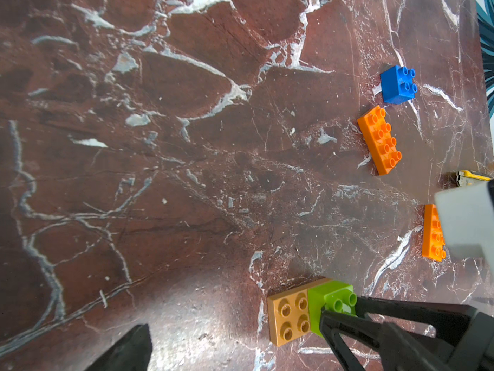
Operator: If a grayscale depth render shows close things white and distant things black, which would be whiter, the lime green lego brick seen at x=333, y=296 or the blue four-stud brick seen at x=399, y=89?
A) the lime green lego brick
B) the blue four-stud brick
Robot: A) the lime green lego brick
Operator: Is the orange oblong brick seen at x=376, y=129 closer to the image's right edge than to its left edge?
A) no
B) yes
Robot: B) yes
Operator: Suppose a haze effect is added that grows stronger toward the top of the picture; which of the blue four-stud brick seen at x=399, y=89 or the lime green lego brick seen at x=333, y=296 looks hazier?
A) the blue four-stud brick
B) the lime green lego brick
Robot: A) the blue four-stud brick
